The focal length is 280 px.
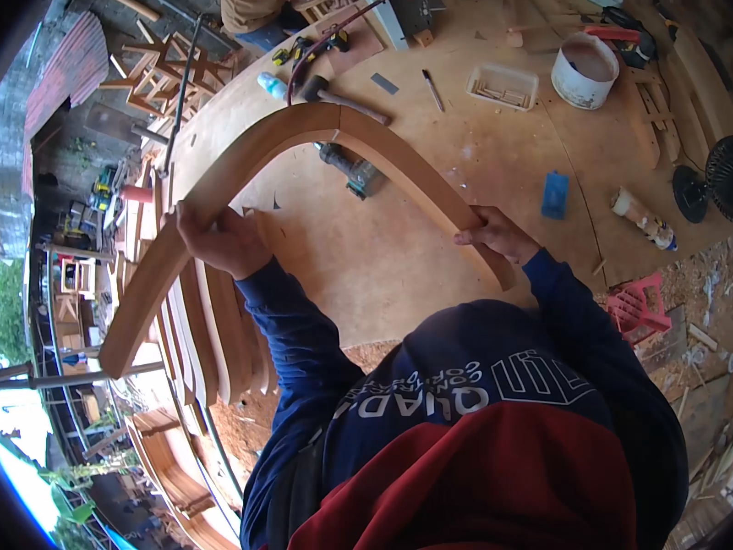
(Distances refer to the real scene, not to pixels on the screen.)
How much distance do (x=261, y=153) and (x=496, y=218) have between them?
36.7cm

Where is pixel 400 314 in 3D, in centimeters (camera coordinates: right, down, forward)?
(8.0, 9.3, 65.7)

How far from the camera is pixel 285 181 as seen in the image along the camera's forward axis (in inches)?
31.75

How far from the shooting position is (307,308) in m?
0.399

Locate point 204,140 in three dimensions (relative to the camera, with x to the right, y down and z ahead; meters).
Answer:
(-0.734, -0.586, 1.001)

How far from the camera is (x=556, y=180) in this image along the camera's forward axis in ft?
1.454

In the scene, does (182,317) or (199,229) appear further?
(182,317)

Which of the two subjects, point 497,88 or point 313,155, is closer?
point 497,88

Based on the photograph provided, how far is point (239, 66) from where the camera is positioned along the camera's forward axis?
1897 mm

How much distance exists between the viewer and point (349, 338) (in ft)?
2.339

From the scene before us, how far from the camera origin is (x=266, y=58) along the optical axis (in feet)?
2.904

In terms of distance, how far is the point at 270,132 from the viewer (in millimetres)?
323

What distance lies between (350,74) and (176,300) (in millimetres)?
811

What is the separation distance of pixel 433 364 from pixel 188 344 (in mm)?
611

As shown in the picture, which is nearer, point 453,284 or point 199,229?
point 199,229

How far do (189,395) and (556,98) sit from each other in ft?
3.988

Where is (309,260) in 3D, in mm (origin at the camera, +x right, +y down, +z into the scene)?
(-156, -38, 757)

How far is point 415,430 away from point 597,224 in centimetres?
56.8

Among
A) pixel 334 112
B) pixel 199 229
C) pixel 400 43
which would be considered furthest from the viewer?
pixel 400 43

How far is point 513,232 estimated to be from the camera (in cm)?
39.1

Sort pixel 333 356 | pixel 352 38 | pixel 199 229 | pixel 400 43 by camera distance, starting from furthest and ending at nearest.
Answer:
pixel 352 38 > pixel 400 43 > pixel 333 356 > pixel 199 229

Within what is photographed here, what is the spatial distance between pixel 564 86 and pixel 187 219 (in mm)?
739

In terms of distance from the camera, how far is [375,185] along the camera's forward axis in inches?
25.74
